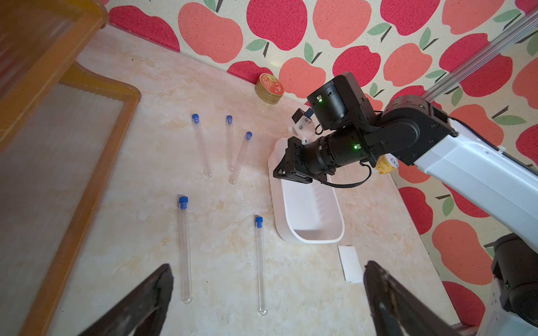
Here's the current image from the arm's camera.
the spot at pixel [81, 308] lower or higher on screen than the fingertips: lower
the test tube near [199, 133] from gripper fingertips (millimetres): 409
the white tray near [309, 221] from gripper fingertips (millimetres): 399
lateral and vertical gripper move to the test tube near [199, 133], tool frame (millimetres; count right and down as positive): (-159, 54)
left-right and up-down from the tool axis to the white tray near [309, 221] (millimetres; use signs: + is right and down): (110, 242)
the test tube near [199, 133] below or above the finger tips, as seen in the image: above
